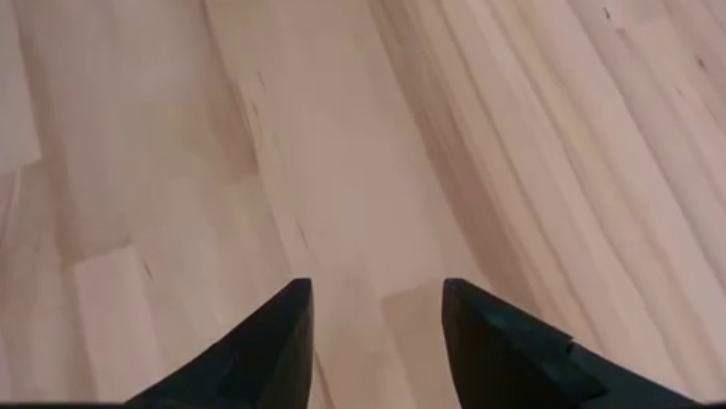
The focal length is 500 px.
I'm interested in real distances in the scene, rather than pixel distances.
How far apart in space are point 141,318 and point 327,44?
227mm

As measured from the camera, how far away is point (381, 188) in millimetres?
337

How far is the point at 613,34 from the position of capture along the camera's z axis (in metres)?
0.378

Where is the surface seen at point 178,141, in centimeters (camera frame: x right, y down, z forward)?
(-12.7, -4.3, 34.1)

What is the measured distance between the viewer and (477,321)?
8.6 cm

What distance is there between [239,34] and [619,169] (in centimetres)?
28.4

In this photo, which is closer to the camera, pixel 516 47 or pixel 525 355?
pixel 525 355

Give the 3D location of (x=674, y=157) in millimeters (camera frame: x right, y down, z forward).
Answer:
(212, -32, 353)

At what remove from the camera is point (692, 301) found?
32.5 cm

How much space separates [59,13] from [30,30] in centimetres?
2.5

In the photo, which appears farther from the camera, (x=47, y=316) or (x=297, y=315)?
(x=47, y=316)

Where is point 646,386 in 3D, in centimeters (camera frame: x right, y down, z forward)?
(3.5, 2.3, 6.3)

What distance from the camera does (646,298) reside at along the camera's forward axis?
325 mm

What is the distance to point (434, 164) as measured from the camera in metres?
0.344

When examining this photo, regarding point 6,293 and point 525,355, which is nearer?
point 525,355

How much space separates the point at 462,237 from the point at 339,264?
0.081 metres

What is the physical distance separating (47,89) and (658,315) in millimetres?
439

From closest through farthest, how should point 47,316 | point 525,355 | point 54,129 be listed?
1. point 525,355
2. point 47,316
3. point 54,129

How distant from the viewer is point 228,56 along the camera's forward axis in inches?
14.18

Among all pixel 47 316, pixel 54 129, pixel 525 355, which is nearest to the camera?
pixel 525 355

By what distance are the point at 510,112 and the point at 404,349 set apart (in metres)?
0.178

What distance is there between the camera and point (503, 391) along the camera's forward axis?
7.7 cm

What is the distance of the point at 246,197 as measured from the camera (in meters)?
0.331
